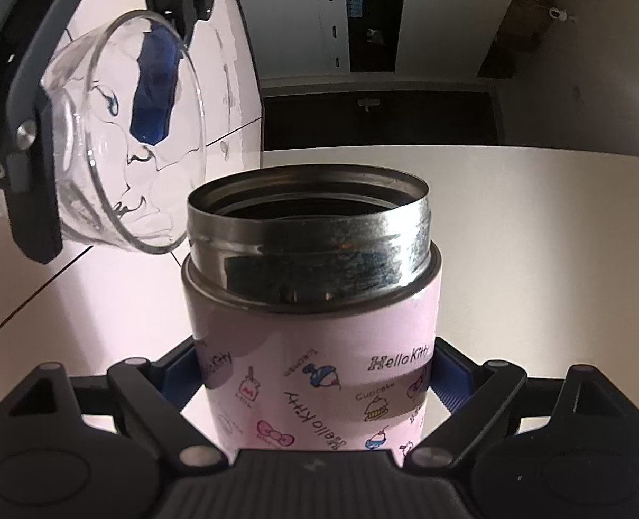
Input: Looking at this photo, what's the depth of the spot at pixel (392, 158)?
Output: 54.3 in.
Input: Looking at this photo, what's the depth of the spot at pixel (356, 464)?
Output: 2.2 in.
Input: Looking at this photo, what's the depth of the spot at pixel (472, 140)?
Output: 109.2 in.
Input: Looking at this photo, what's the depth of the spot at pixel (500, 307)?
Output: 51.1 in.
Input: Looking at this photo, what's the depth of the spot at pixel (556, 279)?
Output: 50.7 in.
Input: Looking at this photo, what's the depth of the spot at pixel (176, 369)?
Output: 4.2 in.
